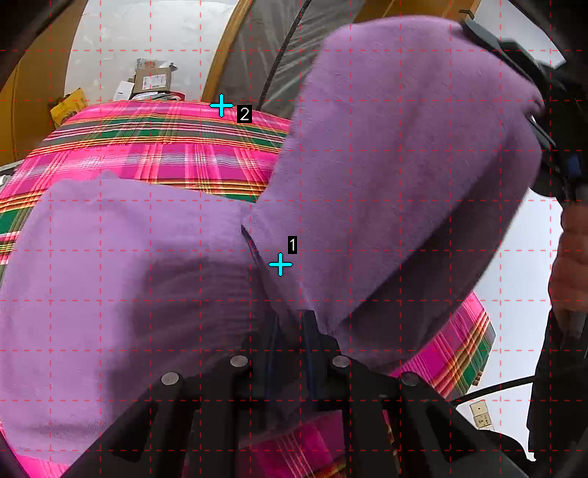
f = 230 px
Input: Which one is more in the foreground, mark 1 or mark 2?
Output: Mark 1
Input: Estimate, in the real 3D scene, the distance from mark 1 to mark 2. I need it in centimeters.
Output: ~56.0 cm
